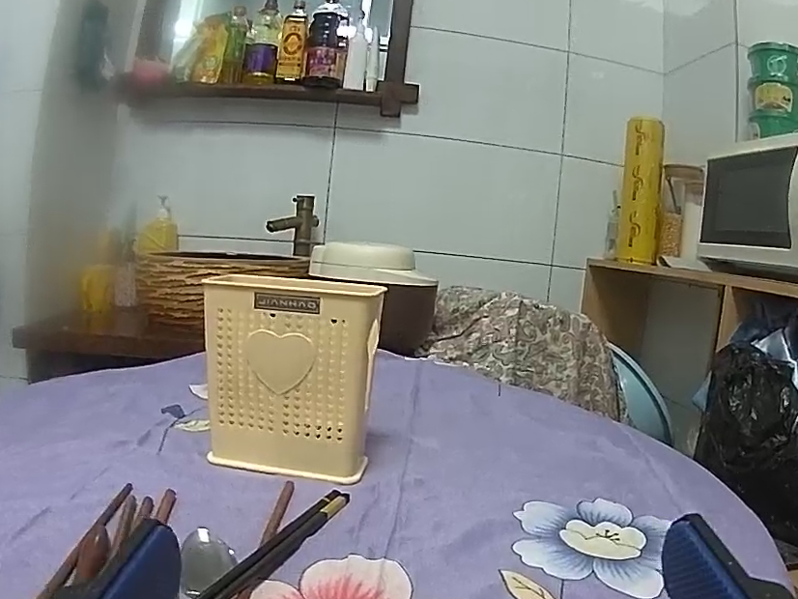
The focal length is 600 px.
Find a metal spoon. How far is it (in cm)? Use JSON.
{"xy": [208, 557], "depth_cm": 31.3}
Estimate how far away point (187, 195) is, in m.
1.380
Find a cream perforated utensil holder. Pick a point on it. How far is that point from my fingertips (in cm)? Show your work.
Where the fingertips would meet: pixel (426, 515), depth: about 12.9 cm
Cream perforated utensil holder: pixel (288, 349), depth: about 44.5 cm
Ahead = object depth - fingertip depth = 44.5 - 12.9 = 31.6 cm
Right of the fingertips: about -10.2 cm
Down from the fingertips: about -3.9 cm
Total distance = sqrt(ahead^2 + right^2 + down^2) = sqrt(31.6^2 + (-10.2)^2 + (-3.9)^2) = 33.4 cm
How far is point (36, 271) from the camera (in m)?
1.031
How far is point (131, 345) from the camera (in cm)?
98.2
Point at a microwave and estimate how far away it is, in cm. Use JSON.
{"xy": [771, 191], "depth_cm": 90.7}
